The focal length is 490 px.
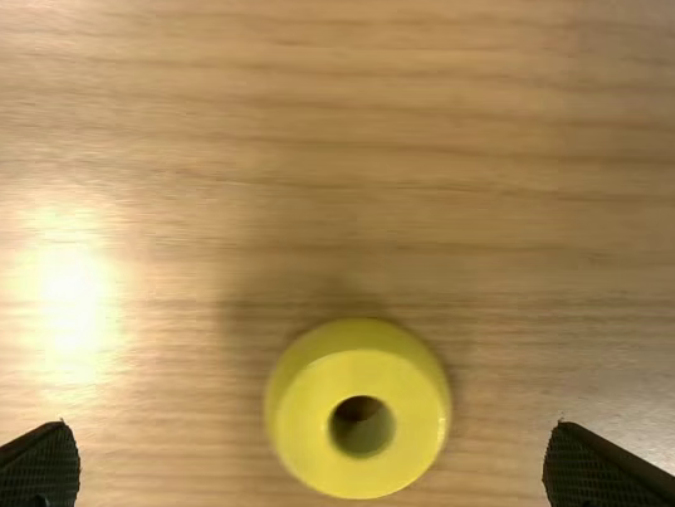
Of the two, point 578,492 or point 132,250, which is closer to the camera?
point 578,492

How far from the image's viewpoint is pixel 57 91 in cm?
12.1

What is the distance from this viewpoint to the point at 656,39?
0.127 metres

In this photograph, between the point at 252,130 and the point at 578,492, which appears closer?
the point at 578,492

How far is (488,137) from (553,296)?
0.159 ft

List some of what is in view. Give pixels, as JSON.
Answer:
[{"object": "thick yellow ring", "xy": [311, 427]}]

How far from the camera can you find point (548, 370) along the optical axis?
0.145 m

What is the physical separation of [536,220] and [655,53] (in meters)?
0.050

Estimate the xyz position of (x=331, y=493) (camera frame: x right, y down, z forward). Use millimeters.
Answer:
(-2, 63, 125)

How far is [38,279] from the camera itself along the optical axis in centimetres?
13.0

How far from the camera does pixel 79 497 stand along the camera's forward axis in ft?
0.474

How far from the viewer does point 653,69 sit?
0.129 meters

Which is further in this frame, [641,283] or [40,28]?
[641,283]

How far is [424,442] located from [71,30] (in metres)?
0.136

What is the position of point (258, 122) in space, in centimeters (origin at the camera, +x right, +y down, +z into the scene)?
(-2.0, -3.4, 12.6)

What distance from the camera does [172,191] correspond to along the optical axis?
0.128 m

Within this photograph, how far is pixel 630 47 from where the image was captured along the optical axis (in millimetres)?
127

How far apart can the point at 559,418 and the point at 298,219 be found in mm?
98
